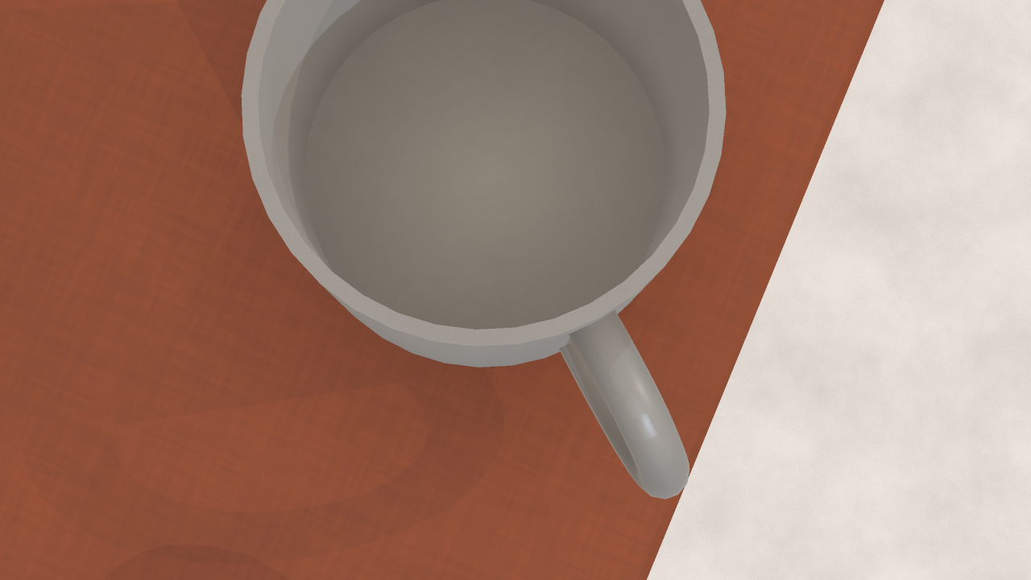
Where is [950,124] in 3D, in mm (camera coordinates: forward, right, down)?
(1192, 254, -96)

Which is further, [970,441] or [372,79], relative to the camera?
[970,441]

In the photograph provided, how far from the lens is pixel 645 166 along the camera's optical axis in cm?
45.7

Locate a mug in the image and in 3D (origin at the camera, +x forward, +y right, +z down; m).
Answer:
[494, 178], at (0.456, -0.005, -0.025)

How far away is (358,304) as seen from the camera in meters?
0.362

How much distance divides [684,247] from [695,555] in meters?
0.732

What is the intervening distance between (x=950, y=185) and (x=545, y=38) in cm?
77.0

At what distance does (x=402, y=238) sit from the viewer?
455 mm

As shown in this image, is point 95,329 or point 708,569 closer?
point 95,329

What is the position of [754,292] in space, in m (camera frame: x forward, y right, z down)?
(0.459, 0.054, 0.001)

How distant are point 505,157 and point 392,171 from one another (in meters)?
0.025

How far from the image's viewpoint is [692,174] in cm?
38.2

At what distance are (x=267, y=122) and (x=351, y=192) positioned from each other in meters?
0.077

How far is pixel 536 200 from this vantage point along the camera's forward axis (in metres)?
0.456

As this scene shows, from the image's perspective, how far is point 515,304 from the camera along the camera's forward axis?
45.4 cm

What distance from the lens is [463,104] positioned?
0.458 m

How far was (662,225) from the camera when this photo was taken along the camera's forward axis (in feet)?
1.427

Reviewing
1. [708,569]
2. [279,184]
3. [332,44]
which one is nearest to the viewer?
[279,184]
